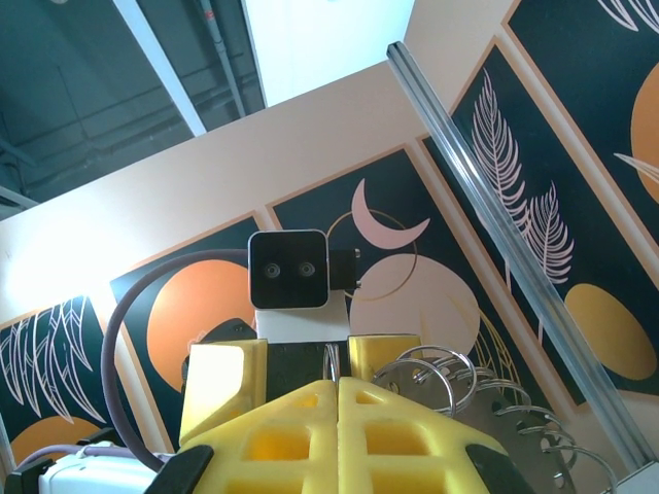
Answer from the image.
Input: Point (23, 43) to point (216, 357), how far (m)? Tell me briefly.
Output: Looks like 3.21 m.
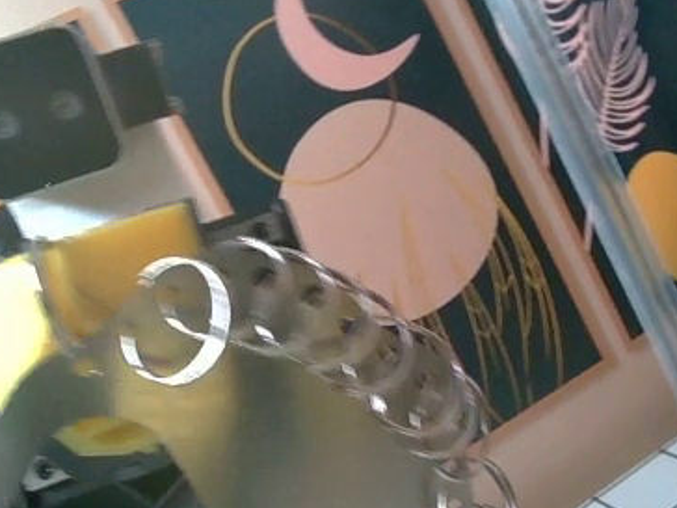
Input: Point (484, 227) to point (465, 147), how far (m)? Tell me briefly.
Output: Looks like 0.10 m.
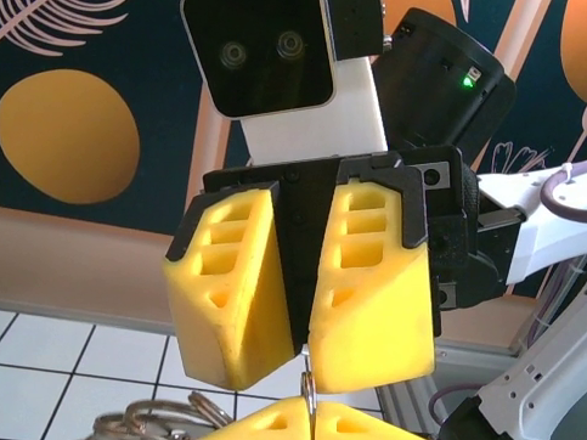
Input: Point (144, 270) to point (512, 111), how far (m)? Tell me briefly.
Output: Looks like 0.57 m.
